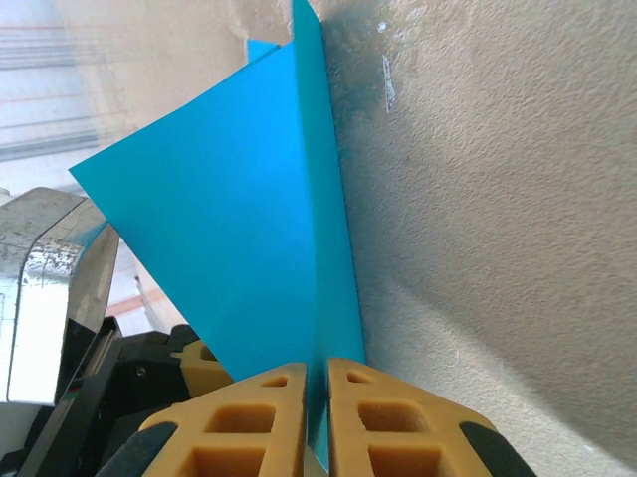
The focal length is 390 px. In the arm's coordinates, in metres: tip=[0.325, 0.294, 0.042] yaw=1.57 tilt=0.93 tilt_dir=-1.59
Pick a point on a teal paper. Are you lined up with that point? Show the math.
Teal paper: at (222, 194)
Spot straight below the gripper: (410, 326)
Error right in the image ≈ -0.023 m
Error up in the image ≈ 0.042 m
Image right, in the arm's axes = (cos(yaw), sin(yaw)) = (cos(1.57), sin(1.57)) = (0.001, 1.000)
Image up, in the arm's axes = (-sin(yaw), cos(yaw)) = (-1.000, 0.001)
Move = error right * image right + error up * image up = -0.023 * (0.001, 1.000) + 0.042 * (-1.000, 0.001) = (-0.042, -0.023) m
Goal = tip + move = (0.325, 0.294) + (-0.042, -0.023) = (0.283, 0.271) m
Distance to move = sqrt((-0.042)^2 + (-0.023)^2) = 0.048 m
Lined up (within 0.02 m)? 0.048 >= 0.02, so no
